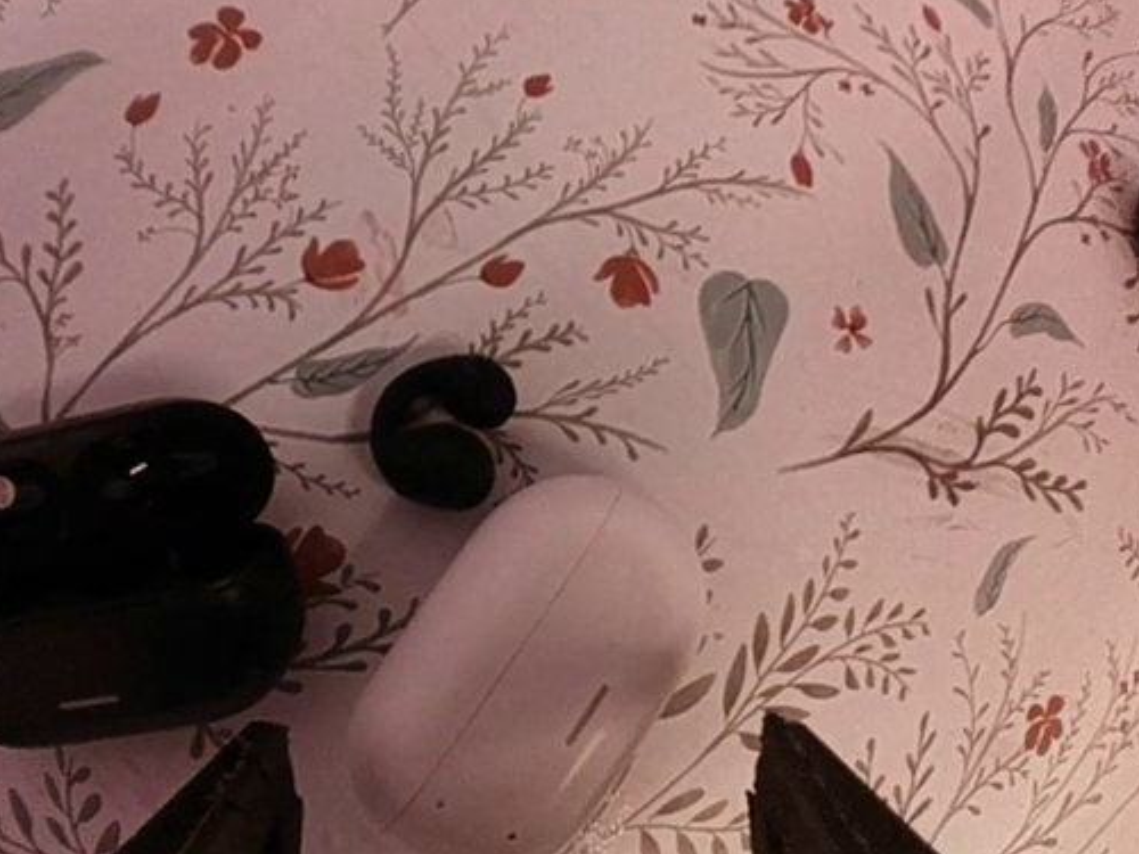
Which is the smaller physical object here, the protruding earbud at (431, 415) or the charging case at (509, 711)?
the protruding earbud
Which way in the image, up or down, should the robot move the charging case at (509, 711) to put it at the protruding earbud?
up
